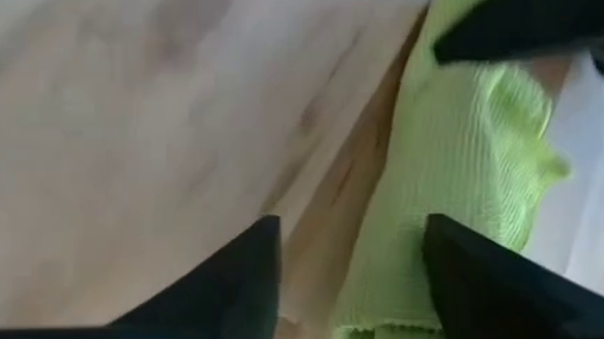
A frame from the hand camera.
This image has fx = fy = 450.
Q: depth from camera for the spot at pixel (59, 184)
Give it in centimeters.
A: 11.5
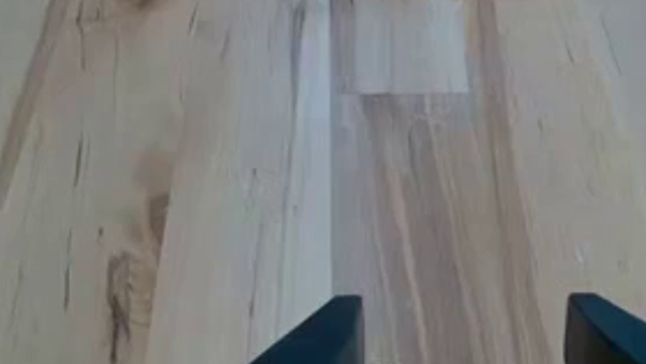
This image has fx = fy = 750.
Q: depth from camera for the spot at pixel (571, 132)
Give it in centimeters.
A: 21.8
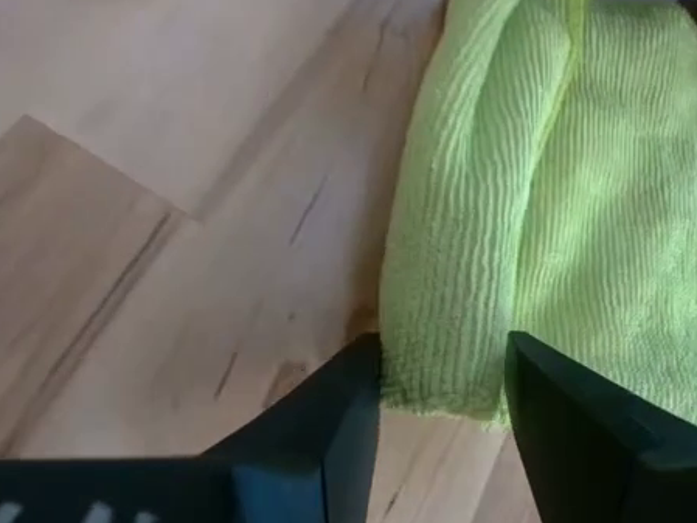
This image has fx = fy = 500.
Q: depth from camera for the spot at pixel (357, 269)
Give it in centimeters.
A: 12.1
